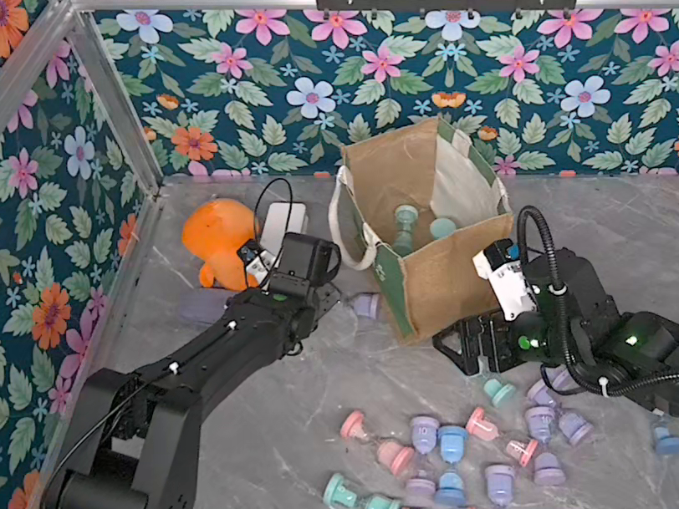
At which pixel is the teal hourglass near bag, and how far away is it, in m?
(405, 214), 1.123 m
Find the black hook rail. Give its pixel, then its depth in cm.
(548, 1), 93.5 cm
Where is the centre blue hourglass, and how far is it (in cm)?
(451, 439), 87.7 cm
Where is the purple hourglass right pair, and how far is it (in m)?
(574, 428), 0.877 m
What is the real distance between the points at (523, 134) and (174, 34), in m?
0.648
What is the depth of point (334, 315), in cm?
103.2
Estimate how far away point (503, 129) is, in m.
1.179
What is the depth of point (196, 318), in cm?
99.2
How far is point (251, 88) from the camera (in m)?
1.094
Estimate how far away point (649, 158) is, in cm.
123.8
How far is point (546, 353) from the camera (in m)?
0.674
